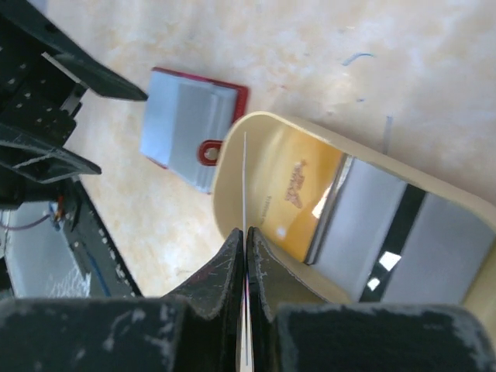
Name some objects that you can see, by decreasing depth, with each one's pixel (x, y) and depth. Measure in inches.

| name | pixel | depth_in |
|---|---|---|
| red and gray notebook | [187, 118] | 12.5 |
| orange book | [303, 168] | 9.2 |

